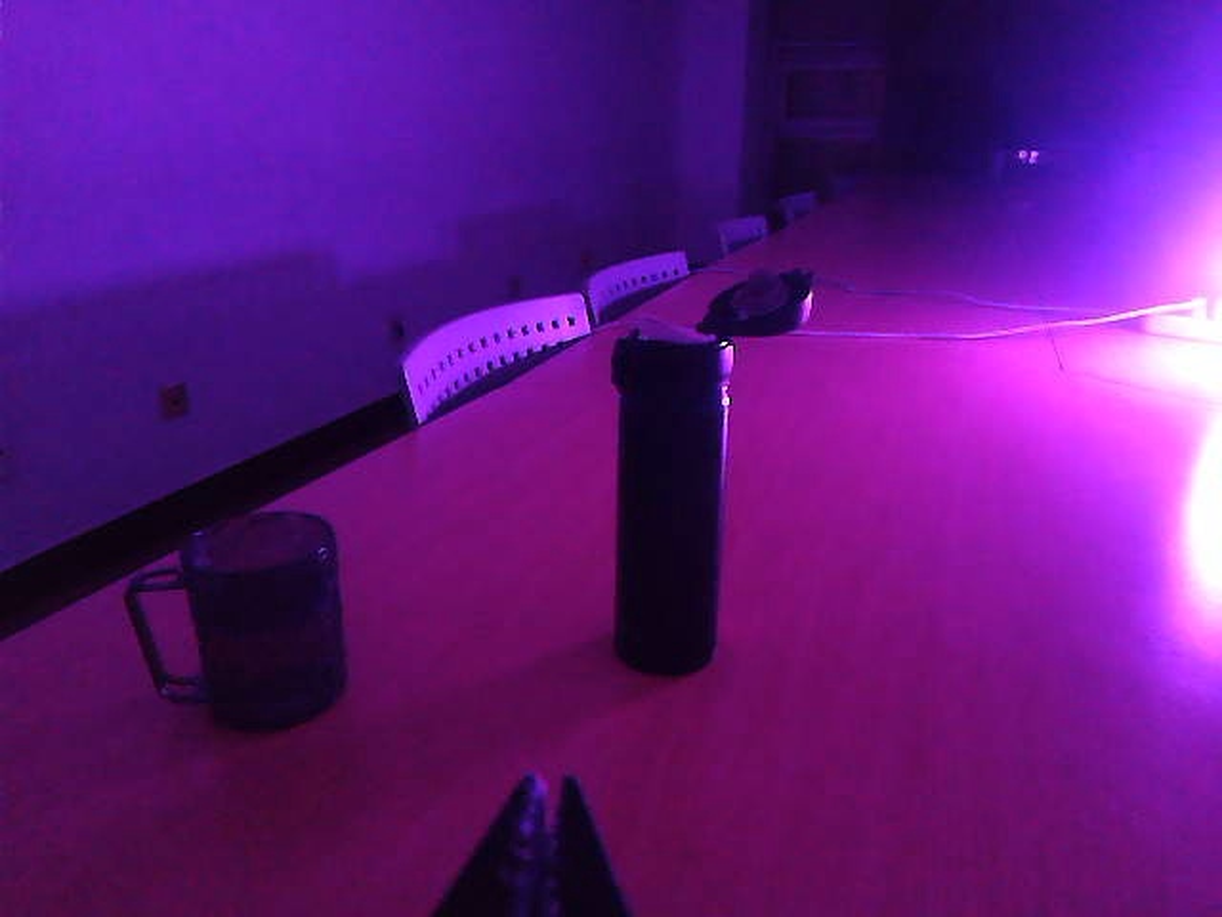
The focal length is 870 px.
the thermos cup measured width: 6.1 centimeters.
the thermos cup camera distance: 49.2 centimeters.
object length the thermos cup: 21.0 centimeters.
